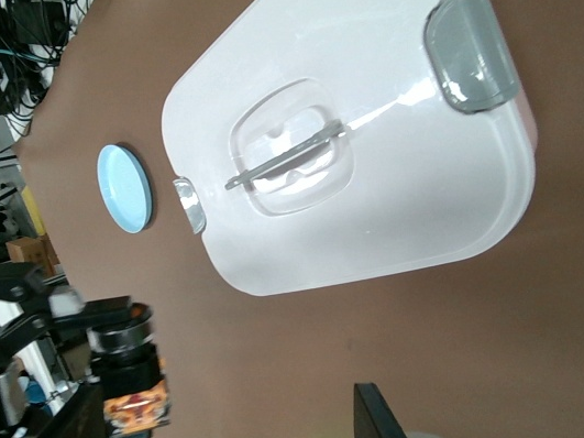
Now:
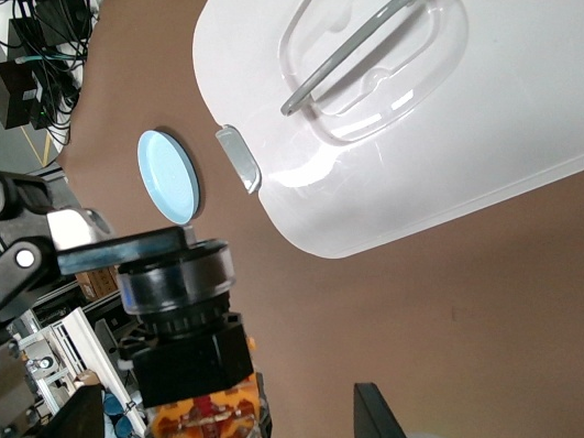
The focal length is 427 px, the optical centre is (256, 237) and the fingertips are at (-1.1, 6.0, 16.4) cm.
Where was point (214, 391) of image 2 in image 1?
[141, 390]
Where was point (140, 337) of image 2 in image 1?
[103, 363]
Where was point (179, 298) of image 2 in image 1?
[124, 346]
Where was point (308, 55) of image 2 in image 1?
[251, 145]
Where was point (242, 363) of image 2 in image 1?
[156, 376]
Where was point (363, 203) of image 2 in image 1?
[280, 259]
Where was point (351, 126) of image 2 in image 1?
[276, 203]
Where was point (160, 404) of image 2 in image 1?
[112, 398]
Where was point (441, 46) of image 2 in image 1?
[337, 169]
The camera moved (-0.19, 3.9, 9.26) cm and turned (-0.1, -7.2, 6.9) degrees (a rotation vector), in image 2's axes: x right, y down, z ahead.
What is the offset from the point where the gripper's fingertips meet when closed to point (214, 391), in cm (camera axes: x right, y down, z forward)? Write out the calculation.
Match in image 1: (141, 390)
Lens distortion: small
Corrected for the turn = (141, 390) rotated by (0.1, 7.2, -6.9) degrees = (215, 395)
Disparity in y = 395 − 391 = 4 px, too small to triangulate
Depth by eye ≈ 15.5 cm
Right of the camera = (x − centre x) × depth ÷ focal length = (214 − 256) × 15.5 ÷ 427 = -1.5 cm
Down from the camera = (y − centre y) × depth ÷ focal length = (391 − 237) × 15.5 ÷ 427 = 5.6 cm
Offset = (right, down, depth) − fingertips = (-1.5, 5.6, 15.5) − (-1.1, 6.0, 16.4) = (-0.4, -0.4, -0.9) cm
If I closed now, would that point be between the fingertips? yes
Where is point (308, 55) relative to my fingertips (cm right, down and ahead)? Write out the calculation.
Match in image 1: (251, 145)
Lens distortion: small
Corrected for the turn = (251, 145) rotated by (0.1, 7.2, -6.9) degrees = (294, 142)
Disparity in y = 142 − 55 = 87 px
Pixels from centre = 142 − 237 = -95 px
Depth = (focal length × move down − pixels from centre × move ahead) ÷ disparity = (427 × 3.9 − (-95) × 9.26) ÷ 87 = (1665.3 − (-879.7)) ÷ 87 = 2545 ÷ 87 = 29.3 cm
Right of the camera = (x − centre x) × depth ÷ focal length = (308 − 256) × 29.3 ÷ 427 = 3.6 cm
Down from the camera = (y − centre y) × depth ÷ focal length = (55 − 237) × 29.3 ÷ 427 = -12.5 cm
Offset = (right, down, depth) − fingertips = (3.6, -12.5, 29.3) − (-1.1, 6.0, 16.4) = (4.7, -18.5, 12.9) cm
If I closed now, would that point be between the fingertips? no
